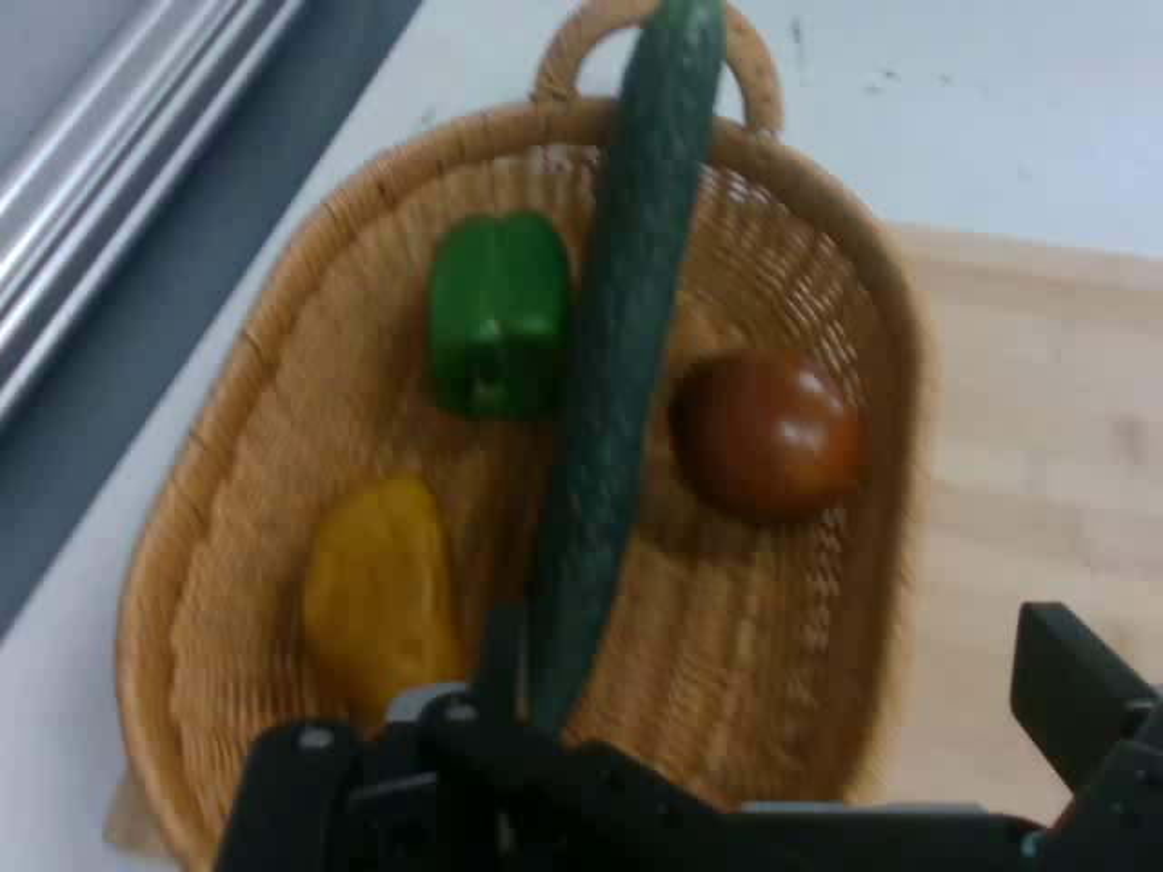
Suppose a coordinate system puts the tomato at pixel column 769, row 433 at a higher x than the green pepper at pixel column 497, row 309. Toward which image side, left or right, does x increase?
a) left
b) right
b)
Were the green pepper at pixel column 497, row 309 and the tomato at pixel column 769, row 433 swapped, would the camera then see the green pepper at pixel column 497, row 309 to the right or left of the tomato at pixel column 769, row 433?
a) right
b) left
a)
